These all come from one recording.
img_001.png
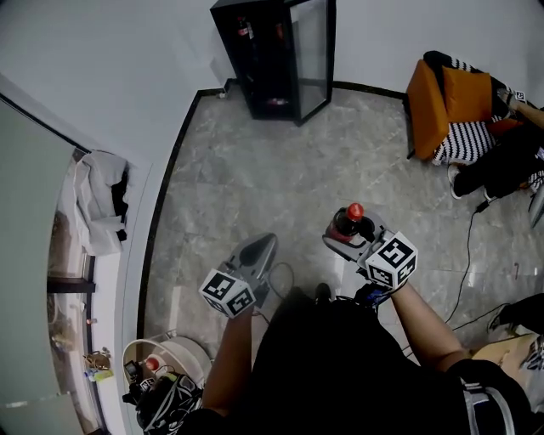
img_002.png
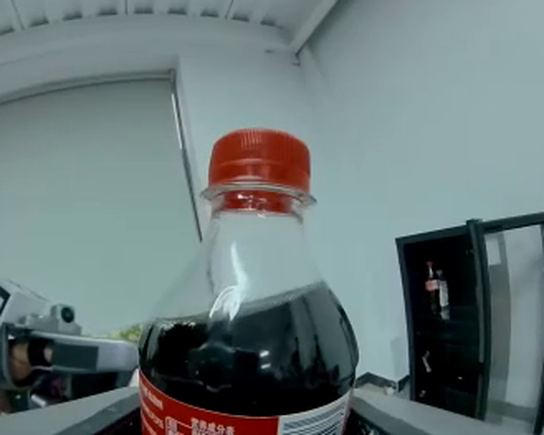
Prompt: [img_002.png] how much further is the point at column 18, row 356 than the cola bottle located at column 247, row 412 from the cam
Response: ~9.1 cm.

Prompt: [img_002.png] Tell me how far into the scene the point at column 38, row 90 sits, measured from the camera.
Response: ~123.1 cm.

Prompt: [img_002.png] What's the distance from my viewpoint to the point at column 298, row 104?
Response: ~186.0 cm.

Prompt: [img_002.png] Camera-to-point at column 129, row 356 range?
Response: ~16.2 cm.

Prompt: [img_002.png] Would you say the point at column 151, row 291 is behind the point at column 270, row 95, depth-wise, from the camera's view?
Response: No.

